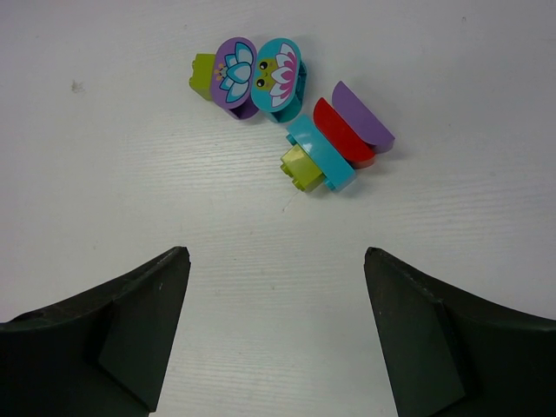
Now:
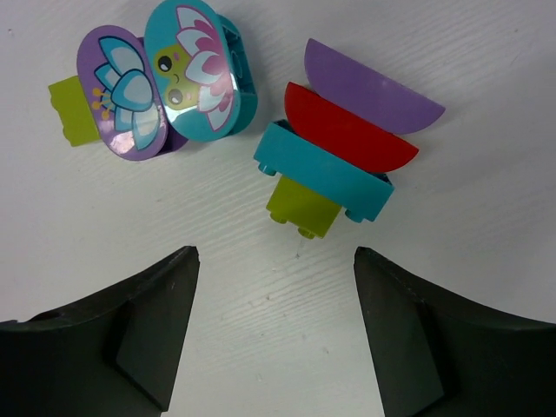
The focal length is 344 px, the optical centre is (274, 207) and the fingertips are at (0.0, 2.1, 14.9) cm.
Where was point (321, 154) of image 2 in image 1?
[322, 138]
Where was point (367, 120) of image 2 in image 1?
[353, 129]
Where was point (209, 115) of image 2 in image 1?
[274, 98]
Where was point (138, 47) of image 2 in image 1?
[254, 53]
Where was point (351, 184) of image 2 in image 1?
[333, 161]
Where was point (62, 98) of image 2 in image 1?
[200, 62]
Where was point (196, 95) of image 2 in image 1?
[272, 86]
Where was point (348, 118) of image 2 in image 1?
[344, 125]
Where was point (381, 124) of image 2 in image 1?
[359, 134]
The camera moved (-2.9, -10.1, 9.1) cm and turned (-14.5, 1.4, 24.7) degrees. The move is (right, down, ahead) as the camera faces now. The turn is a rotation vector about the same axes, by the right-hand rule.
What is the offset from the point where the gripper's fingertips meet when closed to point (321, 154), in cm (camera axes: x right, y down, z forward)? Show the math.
Match in image 1: (322, 138)
Lens distortion: small
Corrected for the turn = (322, 138) rotated by (14.5, -1.4, -24.7) degrees = (262, 30)
Shift in y = 30 - 154 = -124 px
Pixels from centre = 30 - 207 = -177 px
Depth = (focal length * move down - pixels from centre * move ahead) / shift = (344 * (-10.1) - (-177) * 9.1) / (-124) = (-3474.4 - (-1610.7)) / (-124) = -1863.7 / (-124) = 15.0 cm
Right of the camera = (x - centre x) * depth / focal length = (321 - 274) * 15.0 / 344 = 2.0 cm
Down from the camera = (y - centre y) * depth / focal length = (154 - 207) * 15.0 / 344 = -2.3 cm
From the fingertips = (right, down, depth) - fingertips = (2.0, -2.3, 15.0) - (0.0, 2.1, 14.9) = (2.0, -4.4, 0.1) cm
Would the fingertips close on that exact spot? no
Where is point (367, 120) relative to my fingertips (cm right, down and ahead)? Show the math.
Match in image 1: (353, 129)
Lens distortion: small
Corrected for the turn = (353, 129) rotated by (14.5, -1.4, -24.7) degrees = (289, 5)
Shift in y = 5 - 120 = -115 px
Pixels from centre = 5 - 207 = -202 px
Depth = (focal length * move down - pixels from centre * move ahead) / shift = (344 * (-10.1) - (-202) * 9.1) / (-115) = (-3474.4 - (-1838.2)) / (-115) = -1636.2 / (-115) = 14.2 cm
Right of the camera = (x - centre x) * depth / focal length = (367 - 274) * 14.2 / 344 = 3.8 cm
Down from the camera = (y - centre y) * depth / focal length = (120 - 207) * 14.2 / 344 = -3.6 cm
From the fingertips = (right, down, depth) - fingertips = (3.8, -3.6, 14.2) - (0.0, 2.1, 14.9) = (3.8, -5.7, -0.7) cm
Would the fingertips close on that exact spot? no
